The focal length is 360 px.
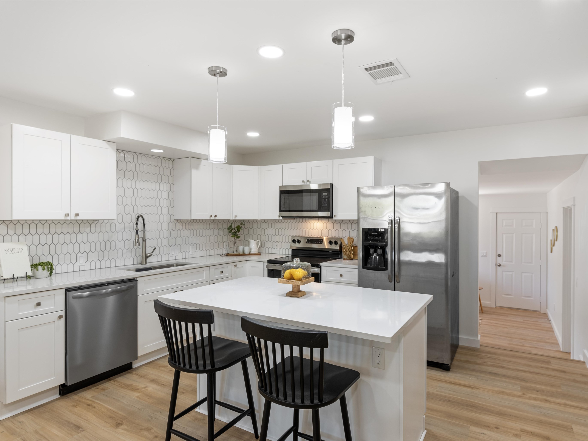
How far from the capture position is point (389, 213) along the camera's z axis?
370cm

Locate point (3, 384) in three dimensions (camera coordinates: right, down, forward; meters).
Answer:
(-2.10, 1.19, 2.69)

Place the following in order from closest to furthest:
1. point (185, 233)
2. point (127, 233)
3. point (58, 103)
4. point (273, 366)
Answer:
point (273, 366) < point (58, 103) < point (127, 233) < point (185, 233)

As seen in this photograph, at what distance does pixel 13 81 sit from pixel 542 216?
340 inches

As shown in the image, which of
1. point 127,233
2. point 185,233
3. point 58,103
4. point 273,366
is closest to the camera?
point 273,366

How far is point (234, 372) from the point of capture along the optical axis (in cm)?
255

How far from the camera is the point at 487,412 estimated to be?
8.79 feet

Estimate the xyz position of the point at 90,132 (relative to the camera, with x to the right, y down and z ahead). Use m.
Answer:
(-2.05, -0.89, 3.73)

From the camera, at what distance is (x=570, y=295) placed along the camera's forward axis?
15.0 ft

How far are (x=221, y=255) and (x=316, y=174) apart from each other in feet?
5.91

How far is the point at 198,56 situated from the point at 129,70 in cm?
59

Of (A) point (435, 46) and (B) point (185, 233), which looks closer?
(A) point (435, 46)

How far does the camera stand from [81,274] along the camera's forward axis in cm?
347

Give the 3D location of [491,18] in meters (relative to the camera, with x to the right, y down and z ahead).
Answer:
(1.03, -1.05, 1.86)

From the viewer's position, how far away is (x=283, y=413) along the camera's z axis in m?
2.33

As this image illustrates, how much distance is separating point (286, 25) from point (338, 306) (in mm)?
1627

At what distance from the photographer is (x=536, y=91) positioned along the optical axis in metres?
2.84

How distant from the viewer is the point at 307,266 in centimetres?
256

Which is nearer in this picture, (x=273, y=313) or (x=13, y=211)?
(x=273, y=313)

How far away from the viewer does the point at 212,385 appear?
2095mm

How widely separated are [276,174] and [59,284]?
2.92 metres

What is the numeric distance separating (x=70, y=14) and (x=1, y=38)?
0.60m

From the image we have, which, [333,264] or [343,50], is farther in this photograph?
[333,264]
